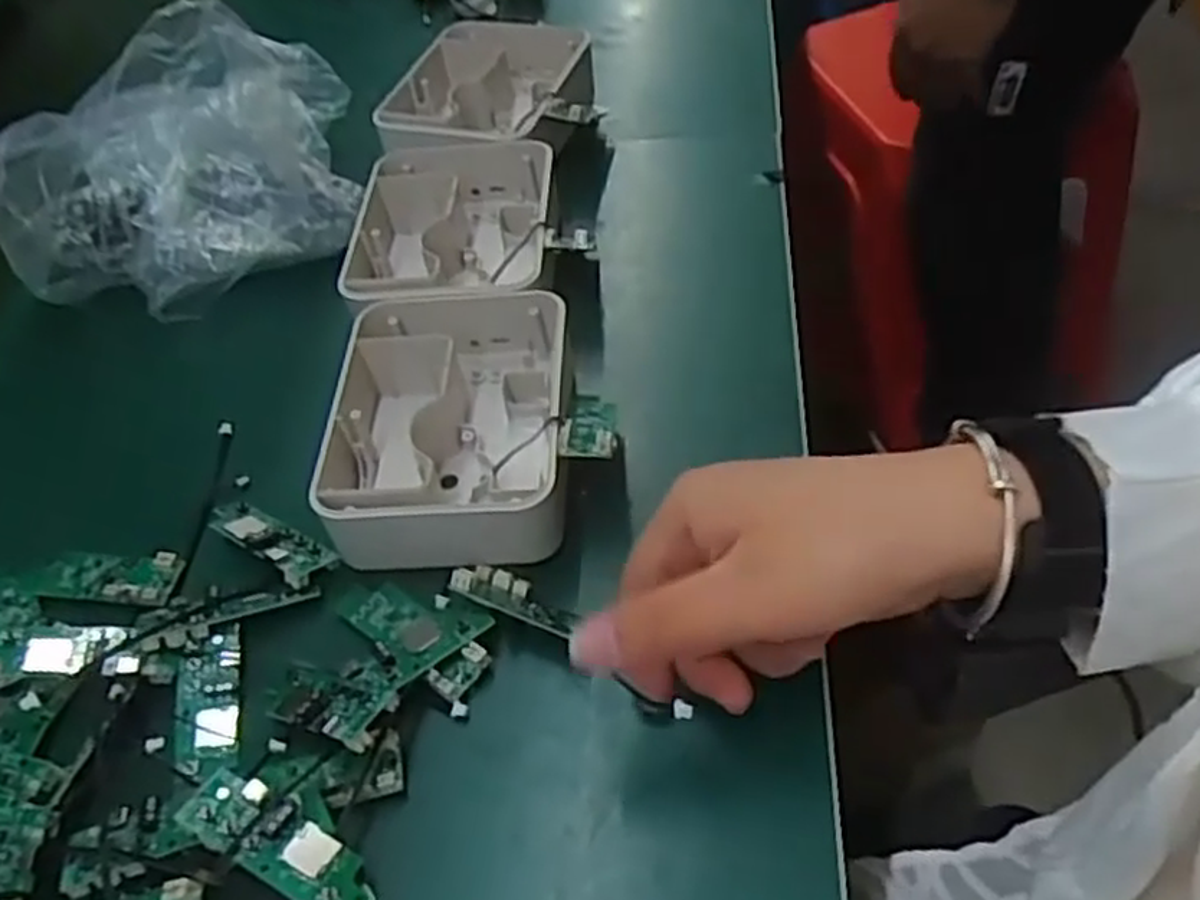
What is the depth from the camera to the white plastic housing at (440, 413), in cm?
43.1
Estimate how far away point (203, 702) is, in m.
0.379
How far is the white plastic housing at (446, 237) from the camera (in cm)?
51.8
